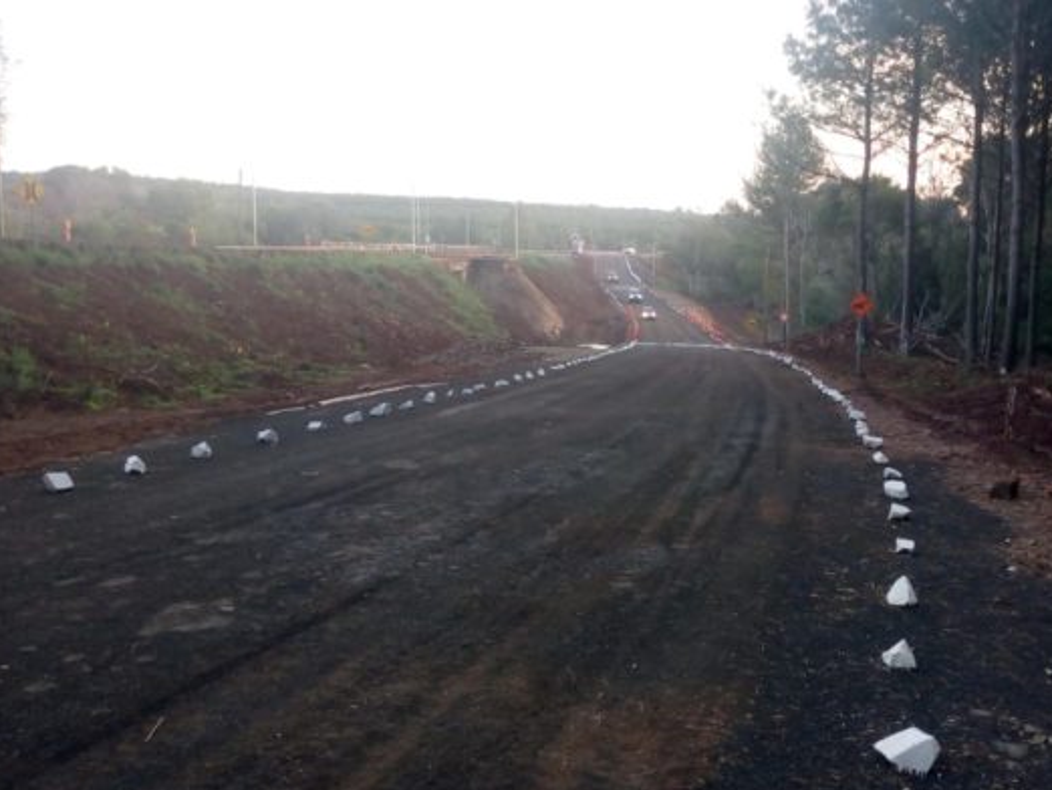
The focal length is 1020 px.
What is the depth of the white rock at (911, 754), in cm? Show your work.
Edge pixels: (886, 735), (928, 773)
Physical size ≈ 25.4 cm
Size in pixels = √((928 - 886)² + (773 - 735)²) = 57 px
Distance = focal length · physical size / size in pixels = 1020 · 25.4 / 57 = 454.5 cm
